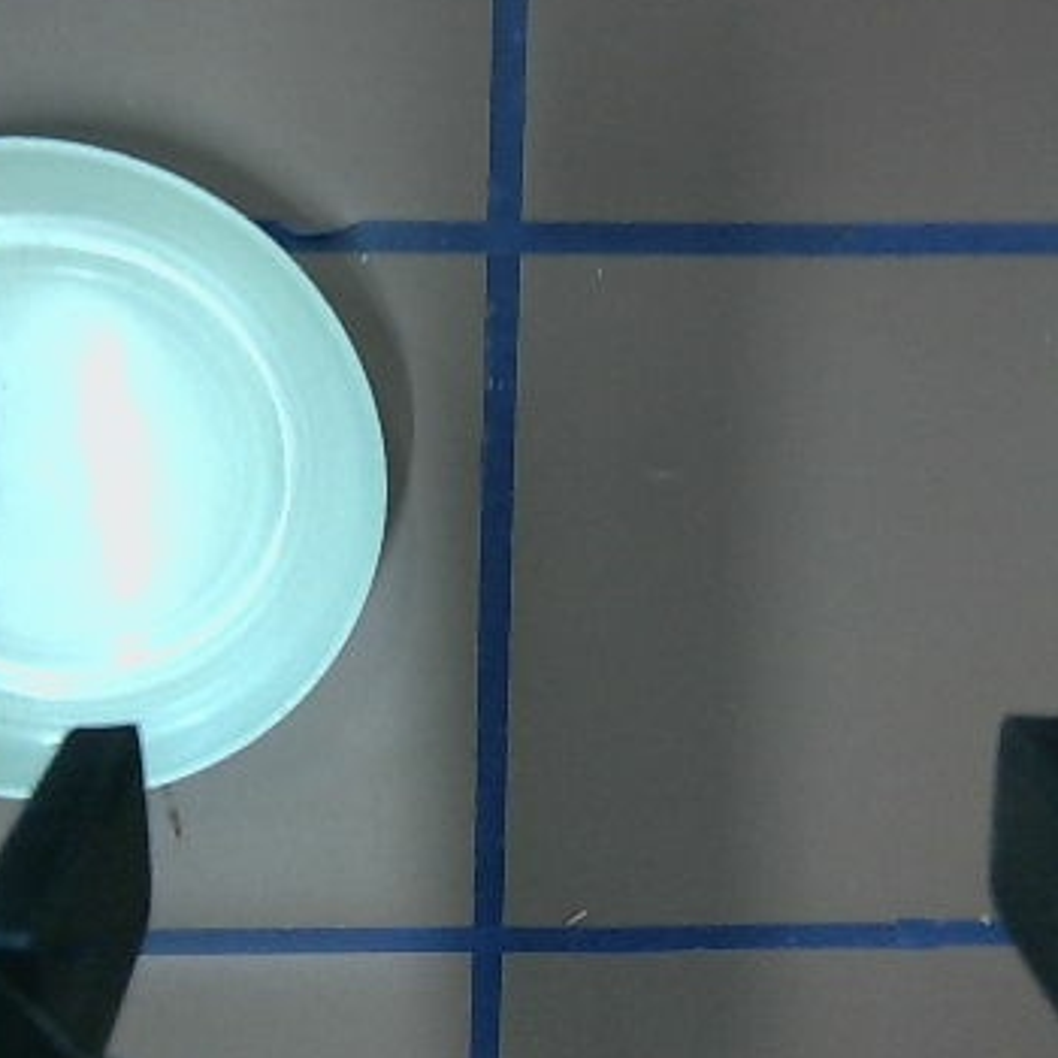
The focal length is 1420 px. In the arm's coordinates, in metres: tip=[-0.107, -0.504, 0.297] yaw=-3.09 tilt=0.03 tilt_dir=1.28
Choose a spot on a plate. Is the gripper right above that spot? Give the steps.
Plate: at (34, 467)
Going straight down, the gripper lands at: (534, 328)
Gap right in the picture ≈ -0.148 m
Gap up in the picture ≈ -0.038 m
Picture right, in the arm's axes = (cos(yaw), sin(yaw)) = (cos(-3.09), sin(-3.09)) = (-0.999, -0.052)
Picture up, in the arm's axes = (-sin(yaw), cos(yaw)) = (0.052, -0.999)
Move = gap right × picture right + gap up × picture up = -0.148 × (-0.999, -0.052) + (-0.038) × (0.052, -0.999) = (0.146, 0.046) m
Goal = tip + move = (-0.107, -0.504) + (0.146, 0.046) = (0.039, -0.458) m
Length of the move = √(0.146² + 0.046²) = 0.153 m
Lined up (within 0.02 m)? 0.153 ≥ 0.02, so no
